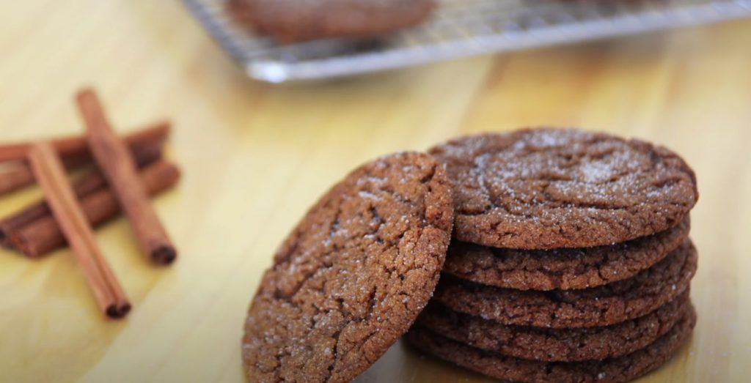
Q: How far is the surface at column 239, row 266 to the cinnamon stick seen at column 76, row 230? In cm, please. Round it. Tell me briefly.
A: The distance is about 6 cm.
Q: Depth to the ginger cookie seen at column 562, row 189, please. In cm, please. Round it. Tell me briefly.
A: 35 cm, roughly.
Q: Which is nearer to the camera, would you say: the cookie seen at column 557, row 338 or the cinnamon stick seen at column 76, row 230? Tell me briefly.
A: The cookie is closer.
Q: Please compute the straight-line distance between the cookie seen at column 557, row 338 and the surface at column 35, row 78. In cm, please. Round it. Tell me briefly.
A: Somewhere around 29 cm.
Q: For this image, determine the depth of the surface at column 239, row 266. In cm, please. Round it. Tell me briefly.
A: The depth is 42 cm.
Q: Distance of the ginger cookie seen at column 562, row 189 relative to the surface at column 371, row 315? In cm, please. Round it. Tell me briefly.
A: Somewhere around 6 cm.
